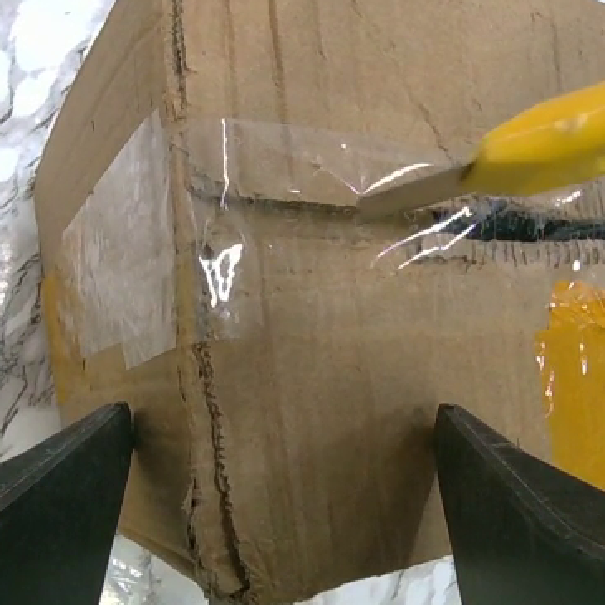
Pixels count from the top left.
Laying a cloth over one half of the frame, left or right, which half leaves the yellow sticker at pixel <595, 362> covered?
right
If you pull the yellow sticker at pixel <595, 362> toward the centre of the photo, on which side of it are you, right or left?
left
